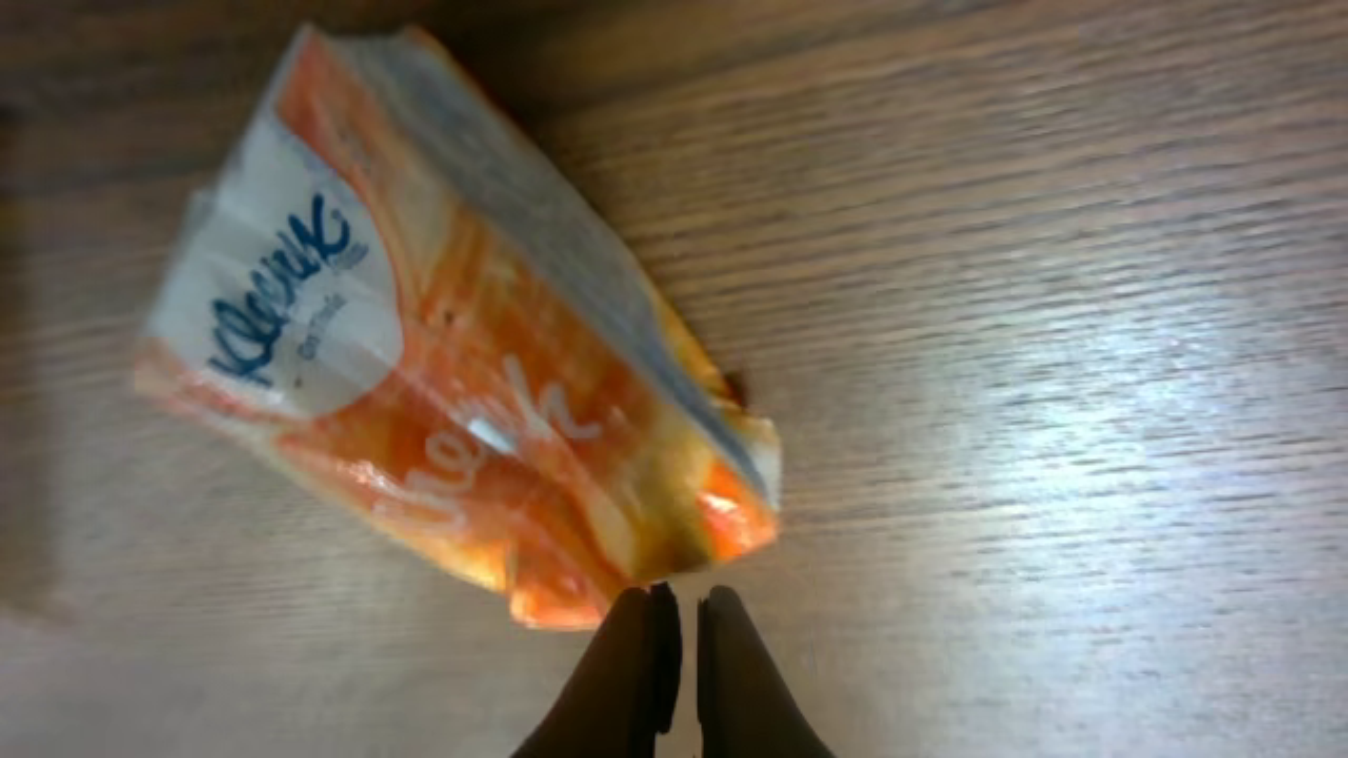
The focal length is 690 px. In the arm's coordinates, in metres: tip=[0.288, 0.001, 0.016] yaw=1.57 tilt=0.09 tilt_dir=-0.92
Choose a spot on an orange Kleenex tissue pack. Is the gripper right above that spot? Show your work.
Orange Kleenex tissue pack: pixel (592, 472)
Spot straight below the gripper: (679, 494)
Gap right in the picture ~ -0.012 m
Gap up in the picture ~ 0.014 m
Picture right, in the arm's axes = (cos(yaw), sin(yaw)) = (cos(1.57), sin(1.57)) = (0.001, 1.000)
Picture up, in the arm's axes = (-sin(yaw), cos(yaw)) = (-1.000, 0.001)
Move = gap right * picture right + gap up * picture up = -0.012 * (0.001, 1.000) + 0.014 * (-1.000, 0.001) = (-0.014, -0.012) m
Target = tip + move = (0.288, 0.001) + (-0.014, -0.012) = (0.274, -0.011) m
Distance to move = sqrt((-0.014)**2 + (-0.012)**2) = 0.018 m
Lined up (within 0.02 m)? 0.018 < 0.02, so yes
